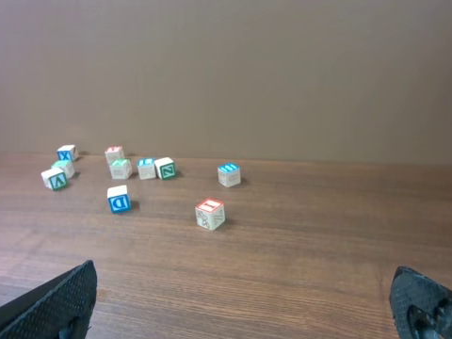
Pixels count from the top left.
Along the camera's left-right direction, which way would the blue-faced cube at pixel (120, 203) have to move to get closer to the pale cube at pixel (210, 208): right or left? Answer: right
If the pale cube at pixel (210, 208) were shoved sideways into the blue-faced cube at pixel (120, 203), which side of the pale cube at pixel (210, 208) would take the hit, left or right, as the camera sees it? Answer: left
